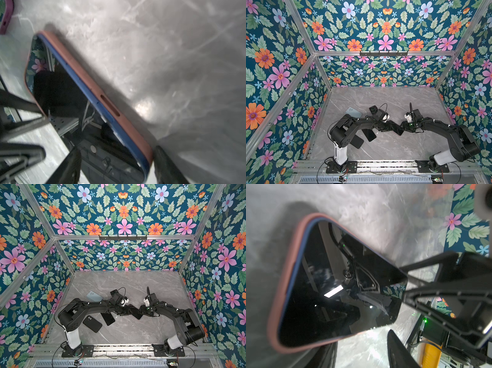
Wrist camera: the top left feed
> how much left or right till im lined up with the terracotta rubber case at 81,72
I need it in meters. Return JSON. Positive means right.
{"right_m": -0.027}
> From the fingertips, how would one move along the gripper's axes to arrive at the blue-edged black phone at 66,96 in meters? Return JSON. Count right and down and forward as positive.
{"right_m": -0.043, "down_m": -0.022, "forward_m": 0.038}
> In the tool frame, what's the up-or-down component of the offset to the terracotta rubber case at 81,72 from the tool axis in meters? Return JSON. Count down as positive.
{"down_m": -0.043}
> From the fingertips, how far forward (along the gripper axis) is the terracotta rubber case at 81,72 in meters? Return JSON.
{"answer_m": 0.040}
